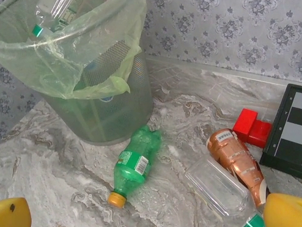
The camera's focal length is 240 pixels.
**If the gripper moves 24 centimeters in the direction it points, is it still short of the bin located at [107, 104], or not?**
Yes.

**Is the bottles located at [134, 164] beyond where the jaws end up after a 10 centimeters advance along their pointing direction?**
Yes.

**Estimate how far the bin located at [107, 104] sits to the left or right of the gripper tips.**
Left by 6.7 centimeters.

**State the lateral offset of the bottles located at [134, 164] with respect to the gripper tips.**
Left by 1.7 centimeters.

